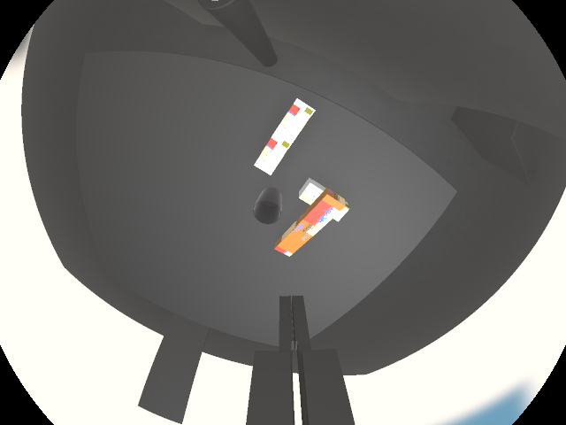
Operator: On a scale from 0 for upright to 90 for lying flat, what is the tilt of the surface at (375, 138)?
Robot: approx. 90 degrees
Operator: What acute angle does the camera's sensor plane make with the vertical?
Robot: approx. 59 degrees
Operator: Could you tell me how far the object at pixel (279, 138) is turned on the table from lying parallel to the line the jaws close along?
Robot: approx. 58 degrees
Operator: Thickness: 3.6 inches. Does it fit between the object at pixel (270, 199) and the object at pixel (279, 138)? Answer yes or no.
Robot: no
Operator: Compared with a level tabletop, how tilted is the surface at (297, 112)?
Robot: approx. 0 degrees
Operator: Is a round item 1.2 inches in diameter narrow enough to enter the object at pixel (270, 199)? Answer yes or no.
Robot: yes
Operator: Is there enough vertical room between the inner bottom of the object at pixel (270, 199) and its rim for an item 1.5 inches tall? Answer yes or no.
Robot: yes
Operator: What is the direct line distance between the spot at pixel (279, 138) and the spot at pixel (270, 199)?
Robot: approx. 4.5 inches
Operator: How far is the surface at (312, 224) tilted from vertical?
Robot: approx. 79 degrees
